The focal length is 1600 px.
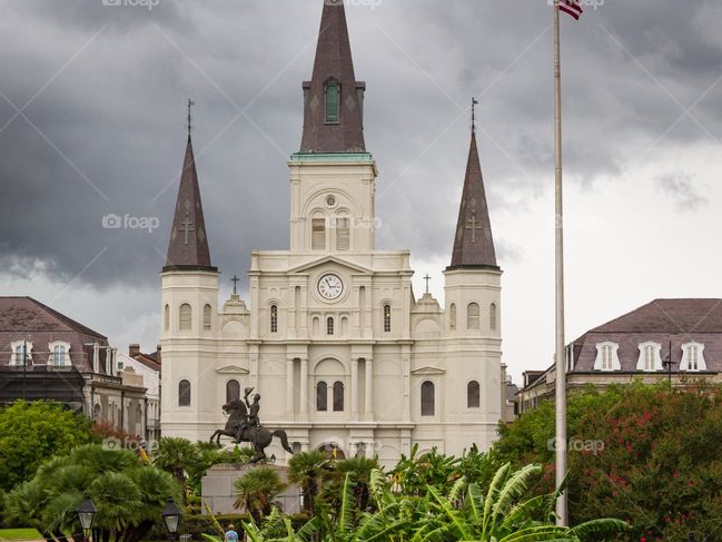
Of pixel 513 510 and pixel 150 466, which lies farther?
pixel 150 466

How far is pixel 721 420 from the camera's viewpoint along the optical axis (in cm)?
3705

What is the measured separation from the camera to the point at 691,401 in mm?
38476

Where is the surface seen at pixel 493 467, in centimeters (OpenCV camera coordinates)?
(402, 598, 4879)

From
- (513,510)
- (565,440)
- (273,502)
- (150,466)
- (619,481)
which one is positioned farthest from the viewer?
(273,502)

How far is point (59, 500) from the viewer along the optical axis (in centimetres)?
4356

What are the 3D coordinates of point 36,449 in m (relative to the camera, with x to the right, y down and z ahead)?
(-14.53, 7.96, 71.48)

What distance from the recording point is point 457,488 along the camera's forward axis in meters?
28.1

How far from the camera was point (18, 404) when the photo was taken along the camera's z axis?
254 ft

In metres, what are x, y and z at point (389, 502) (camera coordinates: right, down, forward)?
(0.48, 3.83, 26.55)

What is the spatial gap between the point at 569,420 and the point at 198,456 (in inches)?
607

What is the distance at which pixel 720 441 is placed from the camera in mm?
37213

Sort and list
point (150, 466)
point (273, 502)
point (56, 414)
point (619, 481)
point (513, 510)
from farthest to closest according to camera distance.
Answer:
point (56, 414) → point (273, 502) → point (150, 466) → point (619, 481) → point (513, 510)

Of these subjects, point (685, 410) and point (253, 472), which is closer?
point (685, 410)

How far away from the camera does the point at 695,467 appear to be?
36.7 meters

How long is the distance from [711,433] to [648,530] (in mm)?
2659

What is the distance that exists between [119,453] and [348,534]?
24198mm

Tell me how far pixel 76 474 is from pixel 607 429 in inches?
613

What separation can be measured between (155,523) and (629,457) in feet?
61.3

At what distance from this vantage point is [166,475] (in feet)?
156

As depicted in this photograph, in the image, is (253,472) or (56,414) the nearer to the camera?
(253,472)

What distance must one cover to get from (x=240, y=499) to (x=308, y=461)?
4.40 m

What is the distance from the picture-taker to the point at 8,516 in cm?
4688
